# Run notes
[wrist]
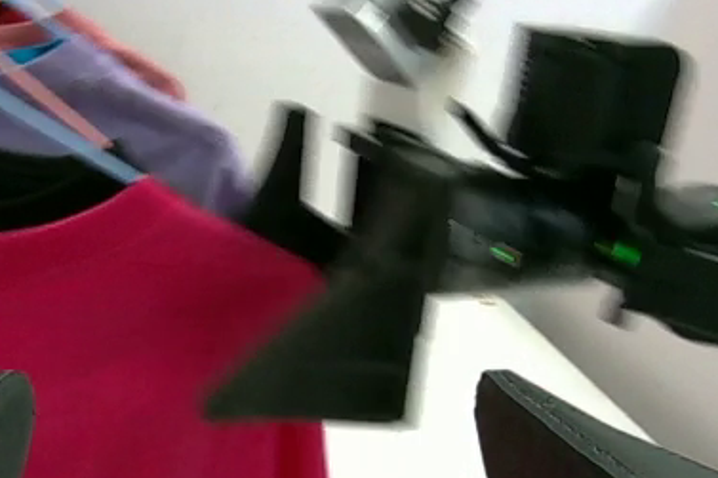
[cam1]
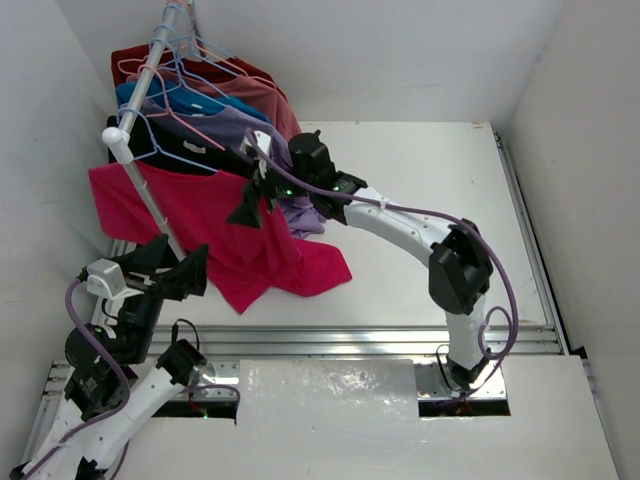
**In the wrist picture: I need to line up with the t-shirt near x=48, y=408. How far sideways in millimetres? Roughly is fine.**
I'd say 90 mm to the left.

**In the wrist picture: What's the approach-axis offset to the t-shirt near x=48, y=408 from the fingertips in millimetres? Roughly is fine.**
That'd be 79 mm.

